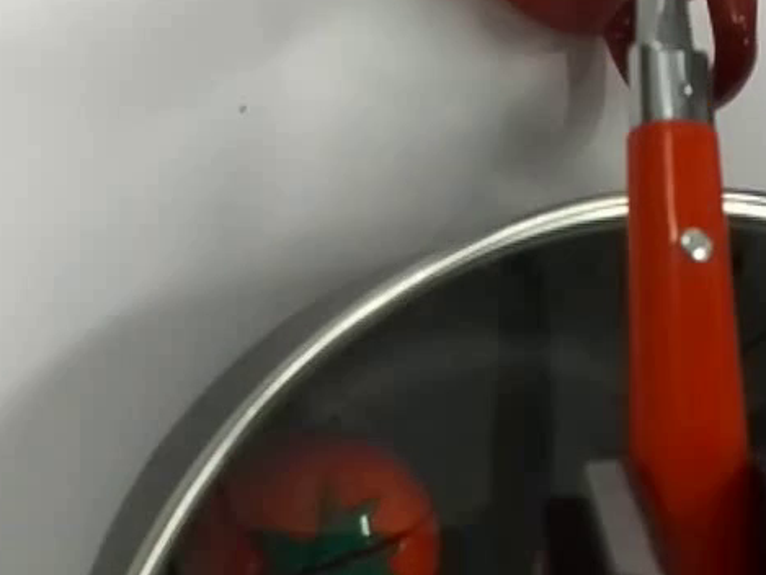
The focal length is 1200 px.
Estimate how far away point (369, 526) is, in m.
0.28
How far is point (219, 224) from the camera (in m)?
0.31
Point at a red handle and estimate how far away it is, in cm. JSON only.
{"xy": [693, 466], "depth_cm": 16.7}
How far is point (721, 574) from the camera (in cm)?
16.3
